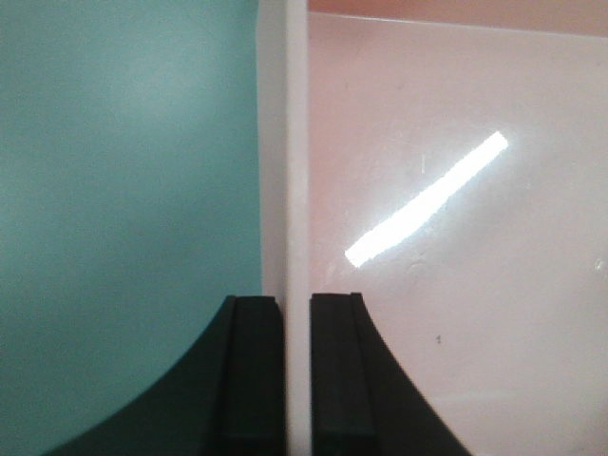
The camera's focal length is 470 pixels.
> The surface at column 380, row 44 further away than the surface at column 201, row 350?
Yes
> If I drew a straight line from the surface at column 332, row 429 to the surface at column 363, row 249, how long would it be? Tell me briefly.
Somewhere around 4.8 in.
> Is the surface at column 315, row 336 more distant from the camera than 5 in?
No
